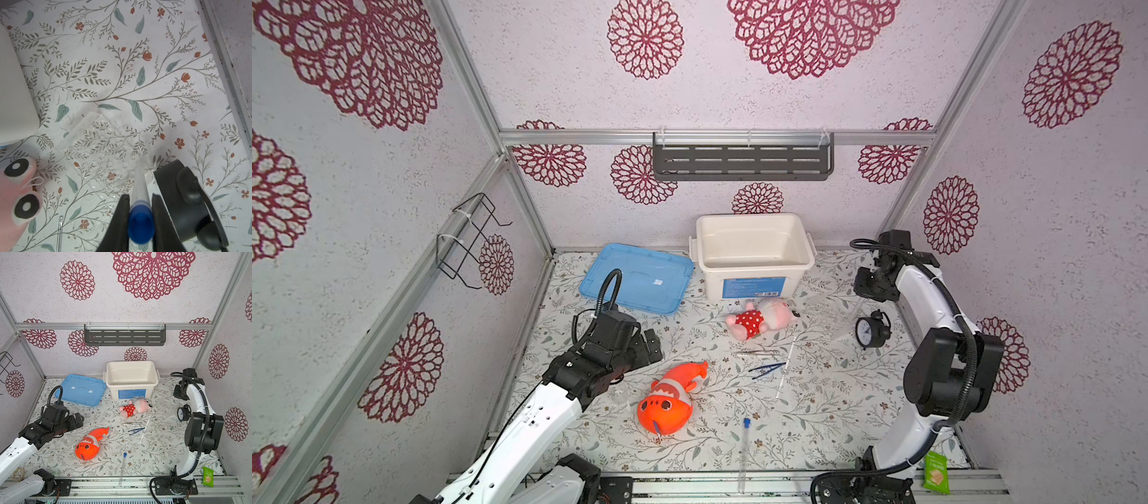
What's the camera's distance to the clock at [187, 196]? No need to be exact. Somewhere near 149 mm.
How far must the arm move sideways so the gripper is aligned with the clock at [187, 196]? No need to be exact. From here, 50 mm right.
